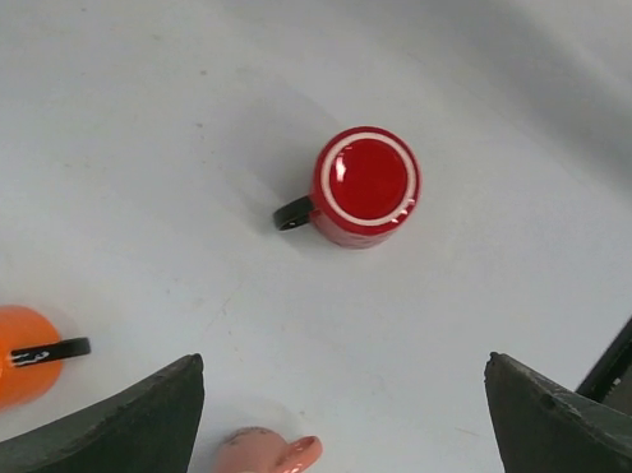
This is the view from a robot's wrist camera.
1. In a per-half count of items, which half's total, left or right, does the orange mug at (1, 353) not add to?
right
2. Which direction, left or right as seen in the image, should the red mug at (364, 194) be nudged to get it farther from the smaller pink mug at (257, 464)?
right
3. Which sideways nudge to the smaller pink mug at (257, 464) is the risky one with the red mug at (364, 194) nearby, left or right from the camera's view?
right
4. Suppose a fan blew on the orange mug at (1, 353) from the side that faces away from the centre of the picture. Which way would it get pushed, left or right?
right
